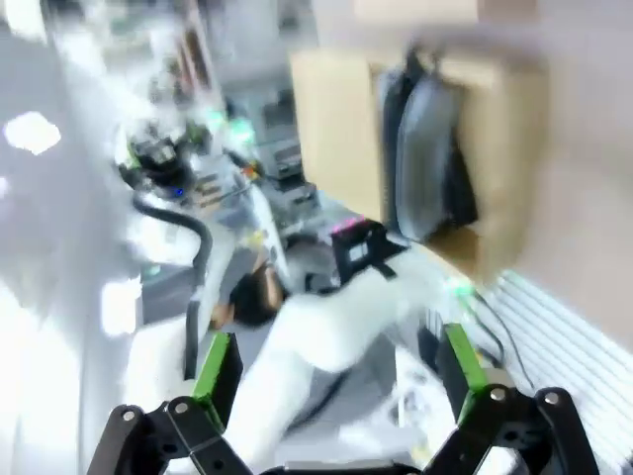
The spot at (25, 135) is at a depth of 250 centimetres.
From the lens, the spot at (239, 198) is about 265 centimetres away.
The nearer to the camera, of the spot at (548, 122) and the spot at (542, 203), is the spot at (548, 122).
Comparing how far the spot at (506, 285) and the spot at (566, 72) are from the camera, the nearer is the spot at (566, 72).
